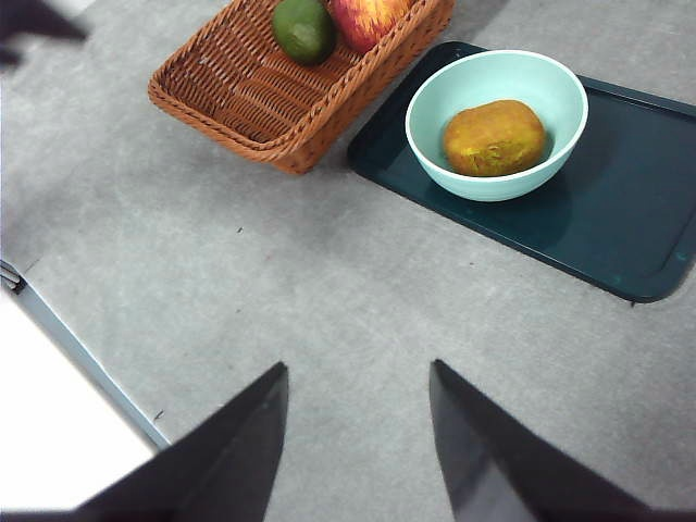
Query: Give the pixel coordinates of the teal bowl.
Result: (479, 76)
Query: Please determine how far apart the tan-brown fruit at (495, 137) and point (306, 39) are. Reply in plain English.
Result: That's roughly 21.7 cm.
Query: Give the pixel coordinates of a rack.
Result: I can't tell, because I don't see any rack.
Query: Give a pixel on the green fruit, and its distance along the optical axis in cm.
Result: (302, 28), 45.1 cm
Query: Depth to the red-yellow apple, please. Reply in plain English.
Result: About 42.1 cm from the camera.
Query: Is point (572, 399) or point (258, 234) the nearer one? Reply in plain English.
Result: It's point (572, 399).
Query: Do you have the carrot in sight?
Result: no
